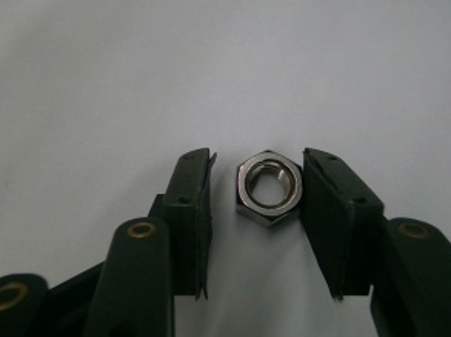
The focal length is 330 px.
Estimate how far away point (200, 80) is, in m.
0.125
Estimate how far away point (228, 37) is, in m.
0.132
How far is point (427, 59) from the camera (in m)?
0.128
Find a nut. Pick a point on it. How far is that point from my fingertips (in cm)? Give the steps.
Where the fingertips would meet: pixel (252, 176), depth ≈ 11.2 cm
Nut: pixel (268, 163), depth ≈ 9.1 cm
Forward = object depth − fingertip depth = 9.1 − 11.2 = -2.1 cm
Right of the fingertips ≈ 0.2 cm
Down from the fingertips ≈ -0.5 cm
Distance = √(forward² + right² + down²) = √((-2.1)² + 0.2² + (-0.5)²) = 2.2 cm
